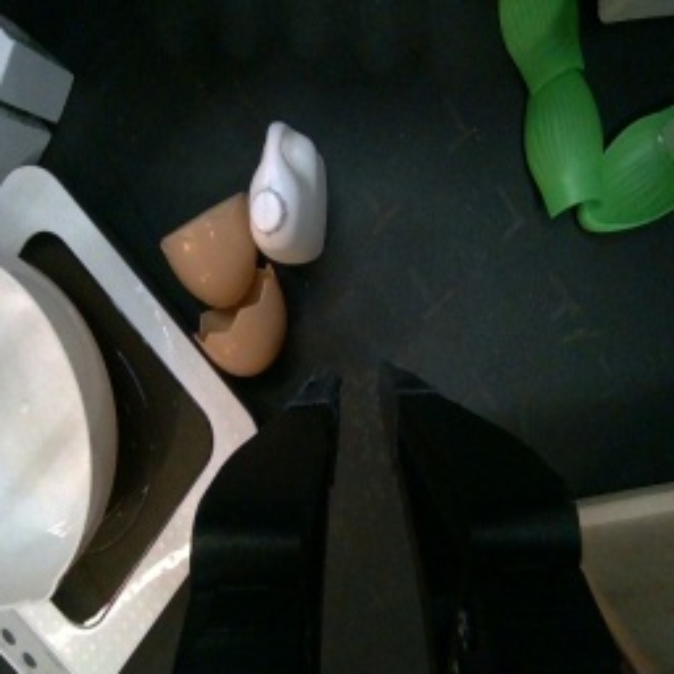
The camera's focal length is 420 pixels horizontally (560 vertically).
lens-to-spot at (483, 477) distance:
7.7 centimetres
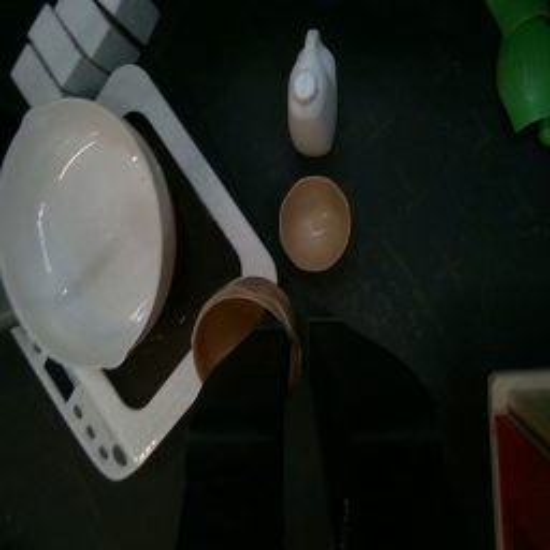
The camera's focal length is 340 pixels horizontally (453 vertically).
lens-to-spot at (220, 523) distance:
6.6 centimetres
